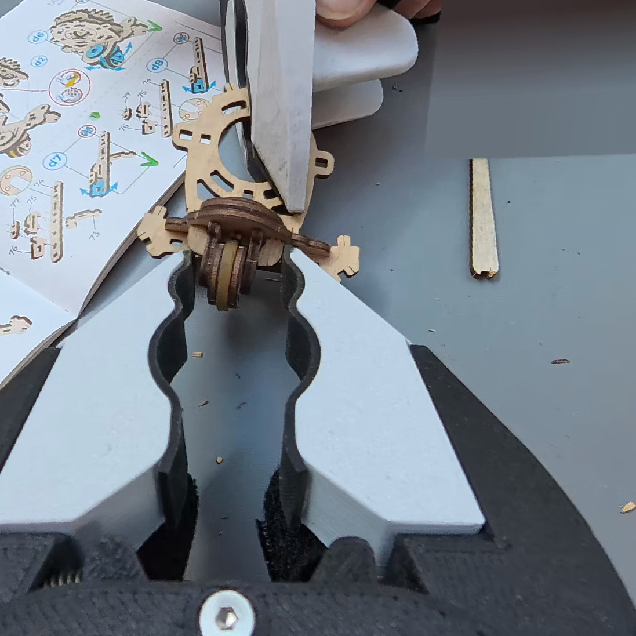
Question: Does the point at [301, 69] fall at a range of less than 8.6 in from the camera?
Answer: yes

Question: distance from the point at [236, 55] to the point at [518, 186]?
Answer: approx 4.7 in

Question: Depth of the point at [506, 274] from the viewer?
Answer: Roughly 7.0 in from the viewpoint.

